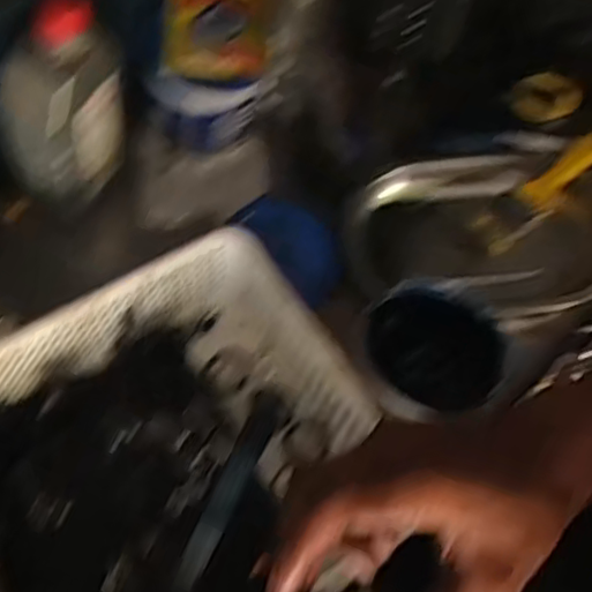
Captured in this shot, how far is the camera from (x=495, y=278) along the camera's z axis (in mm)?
633

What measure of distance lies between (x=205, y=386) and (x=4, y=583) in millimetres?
202

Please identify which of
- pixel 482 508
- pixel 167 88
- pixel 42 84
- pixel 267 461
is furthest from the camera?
pixel 167 88

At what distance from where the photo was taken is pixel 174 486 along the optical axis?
1.703ft

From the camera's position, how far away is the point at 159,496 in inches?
20.26

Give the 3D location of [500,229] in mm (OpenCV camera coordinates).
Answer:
(170, -55, 648)

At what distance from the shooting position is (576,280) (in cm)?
62.1

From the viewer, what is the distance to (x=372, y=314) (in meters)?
0.520

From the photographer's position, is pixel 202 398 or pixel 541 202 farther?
pixel 541 202

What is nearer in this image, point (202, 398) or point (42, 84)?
point (42, 84)

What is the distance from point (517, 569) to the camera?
0.314 metres

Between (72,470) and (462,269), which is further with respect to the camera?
(462,269)

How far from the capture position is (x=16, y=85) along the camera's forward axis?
1.598 ft

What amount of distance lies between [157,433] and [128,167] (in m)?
0.247

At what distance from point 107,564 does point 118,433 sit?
0.093 meters

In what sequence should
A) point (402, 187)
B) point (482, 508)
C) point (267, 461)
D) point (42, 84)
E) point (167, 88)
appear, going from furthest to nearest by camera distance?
1. point (402, 187)
2. point (167, 88)
3. point (267, 461)
4. point (42, 84)
5. point (482, 508)

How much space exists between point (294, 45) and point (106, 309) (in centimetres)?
30.6

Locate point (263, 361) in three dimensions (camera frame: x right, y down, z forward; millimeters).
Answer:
(-26, 51, 564)

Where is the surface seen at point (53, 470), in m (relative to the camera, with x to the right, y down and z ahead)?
(-0.174, 0.125, 0.502)

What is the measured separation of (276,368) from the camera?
1.846ft

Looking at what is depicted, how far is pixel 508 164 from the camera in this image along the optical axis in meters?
0.677

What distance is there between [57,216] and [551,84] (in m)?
0.463

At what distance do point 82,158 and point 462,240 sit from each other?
32.8 centimetres
